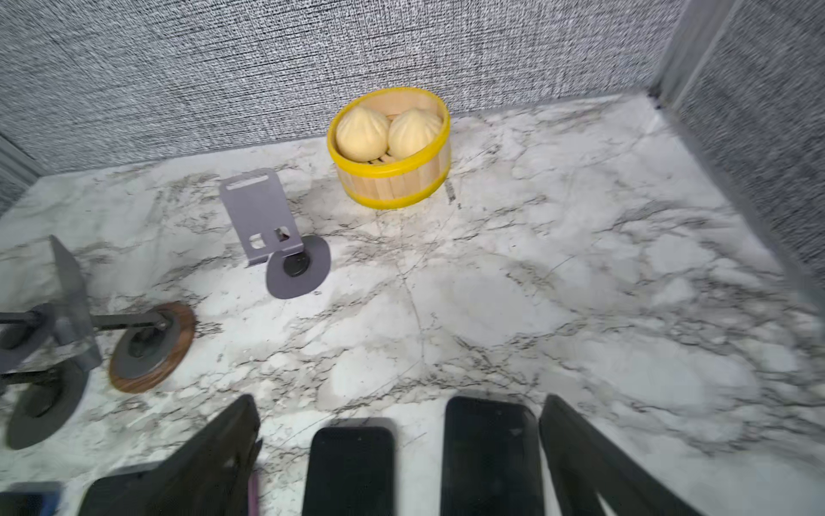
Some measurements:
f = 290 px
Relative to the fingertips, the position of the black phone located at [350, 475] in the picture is lower.
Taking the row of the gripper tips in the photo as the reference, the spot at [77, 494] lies below it.
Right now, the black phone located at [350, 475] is 181 mm from the gripper tips.
